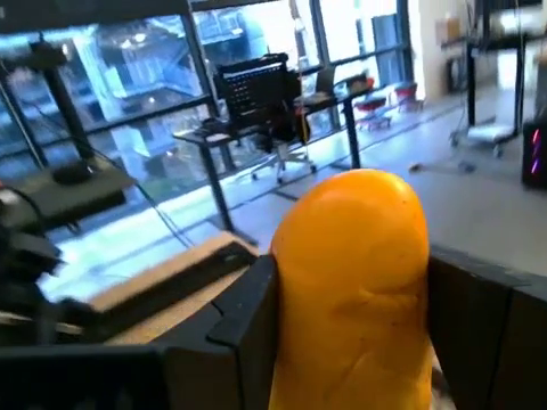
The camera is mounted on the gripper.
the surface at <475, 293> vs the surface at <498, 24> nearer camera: surface at <475, 293>
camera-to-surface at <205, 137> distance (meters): 2.57
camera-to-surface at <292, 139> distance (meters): 3.16
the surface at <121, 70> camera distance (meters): 3.55
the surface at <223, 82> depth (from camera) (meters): 2.36
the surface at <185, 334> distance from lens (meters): 0.06
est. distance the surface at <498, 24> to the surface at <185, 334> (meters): 4.05
